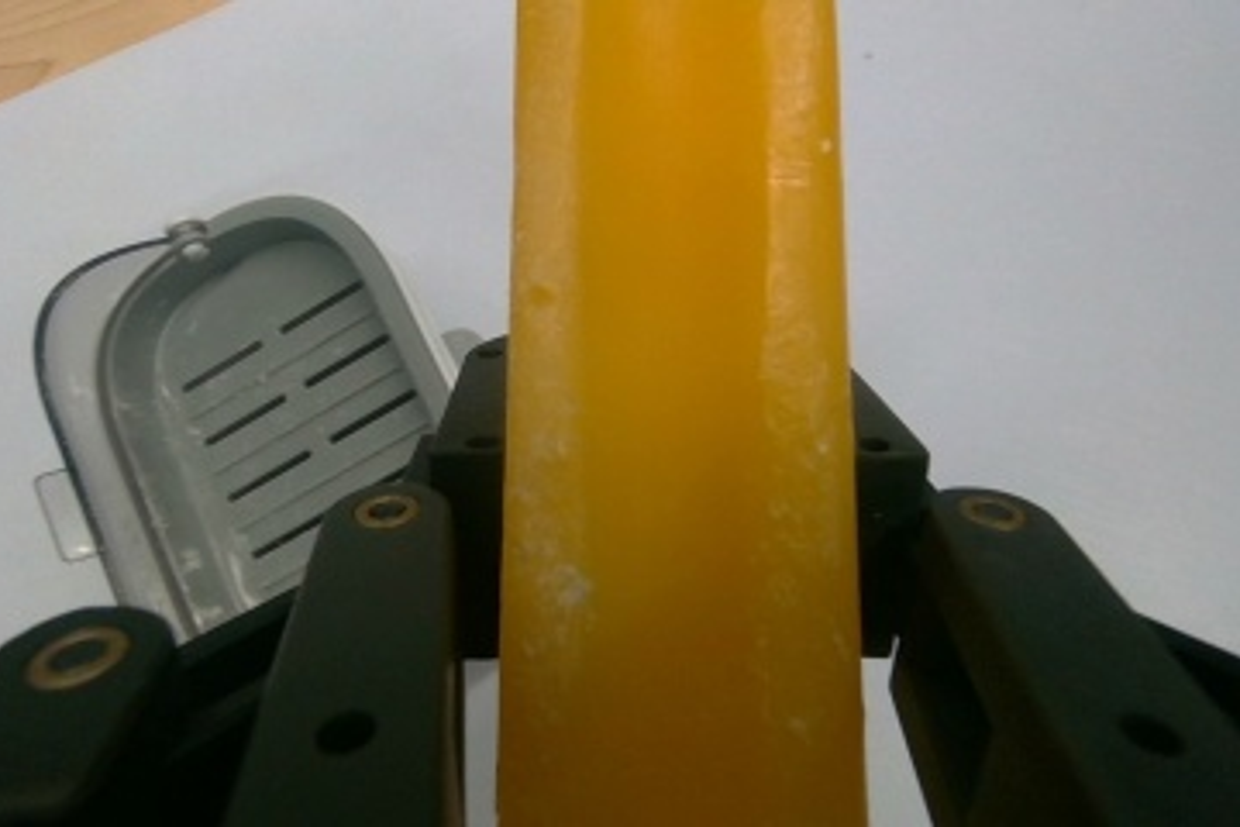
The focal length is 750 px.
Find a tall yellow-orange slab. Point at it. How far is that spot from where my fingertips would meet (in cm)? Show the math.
Where the fingertips would meet: at (632, 381), depth ≈ 10.8 cm
Tall yellow-orange slab: at (683, 701), depth ≈ 7.0 cm
Forward = object depth − fingertip depth = 7.0 − 10.8 = -3.8 cm
Right of the fingertips ≈ 0.3 cm
Down from the fingertips ≈ 3.2 cm
Total distance = √(forward² + right² + down²) = √((-3.8)² + 0.3² + 3.2²) = 5.0 cm
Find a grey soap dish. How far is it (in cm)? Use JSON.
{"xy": [246, 370], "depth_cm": 19.5}
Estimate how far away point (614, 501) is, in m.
0.073
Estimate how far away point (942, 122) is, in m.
0.265
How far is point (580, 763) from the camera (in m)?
0.070
